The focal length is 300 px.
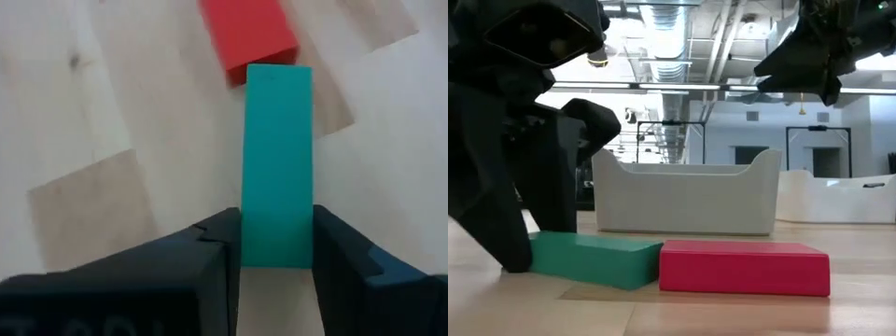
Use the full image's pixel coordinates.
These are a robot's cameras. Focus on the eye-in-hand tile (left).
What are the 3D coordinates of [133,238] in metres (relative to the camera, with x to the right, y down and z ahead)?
(-0.034, 0.027, 0.116)

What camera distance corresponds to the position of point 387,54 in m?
0.12

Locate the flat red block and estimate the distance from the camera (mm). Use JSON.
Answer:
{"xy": [245, 38], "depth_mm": 116}

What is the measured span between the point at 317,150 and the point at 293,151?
0.078 feet

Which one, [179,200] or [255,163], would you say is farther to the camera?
[179,200]

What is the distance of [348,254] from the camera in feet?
0.22

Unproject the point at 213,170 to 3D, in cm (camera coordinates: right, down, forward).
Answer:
(-0.4, 0.1, 11.8)

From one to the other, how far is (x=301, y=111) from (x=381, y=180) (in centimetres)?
4.2

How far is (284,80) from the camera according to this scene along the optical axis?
0.10 meters

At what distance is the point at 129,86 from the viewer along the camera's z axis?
0.428 ft

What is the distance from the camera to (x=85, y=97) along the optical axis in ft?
0.43

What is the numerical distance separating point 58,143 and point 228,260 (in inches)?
3.83

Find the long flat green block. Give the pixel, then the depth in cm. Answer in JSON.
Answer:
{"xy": [275, 159], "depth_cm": 9.5}

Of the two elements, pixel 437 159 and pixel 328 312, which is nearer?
pixel 328 312

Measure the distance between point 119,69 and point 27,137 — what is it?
4.8 centimetres

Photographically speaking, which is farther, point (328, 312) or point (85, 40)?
point (85, 40)

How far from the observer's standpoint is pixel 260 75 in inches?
3.97

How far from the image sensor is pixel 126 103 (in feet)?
0.42

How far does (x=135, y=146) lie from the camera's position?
0.12 meters
